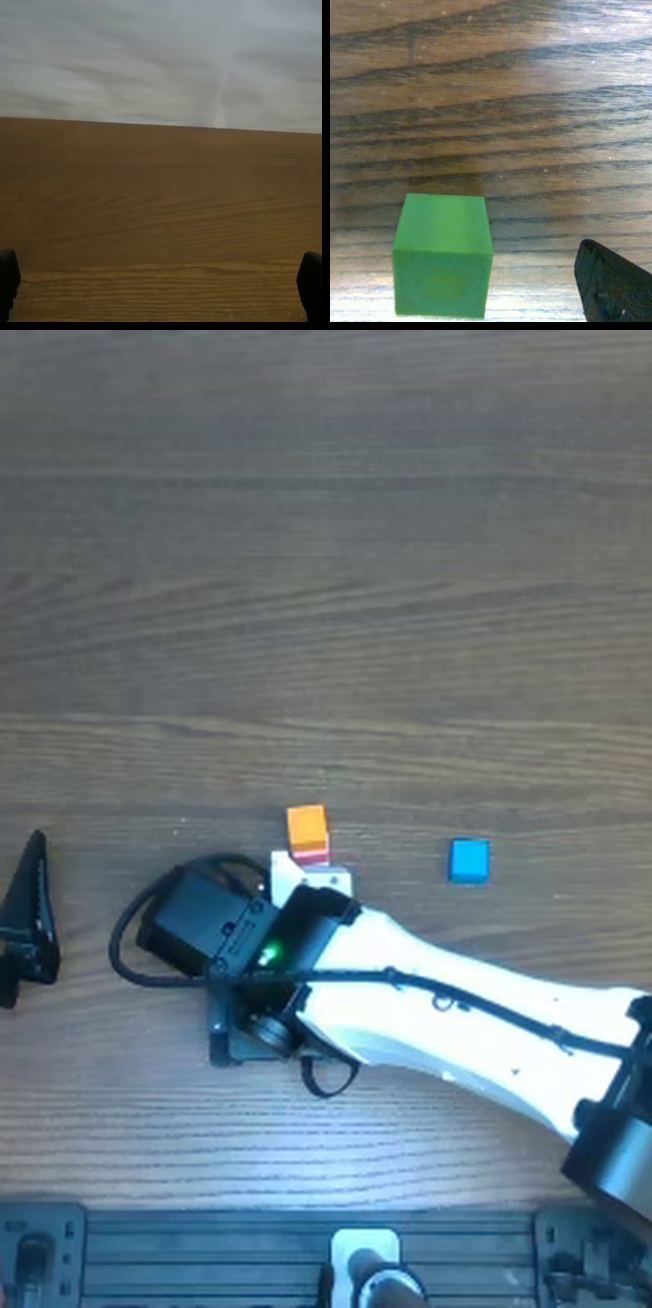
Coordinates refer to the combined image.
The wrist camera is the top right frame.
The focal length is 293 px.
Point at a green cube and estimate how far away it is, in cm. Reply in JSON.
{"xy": [439, 255], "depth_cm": 7.4}
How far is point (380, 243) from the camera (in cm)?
10.6
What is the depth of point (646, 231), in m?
0.101
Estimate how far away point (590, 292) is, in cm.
8.6
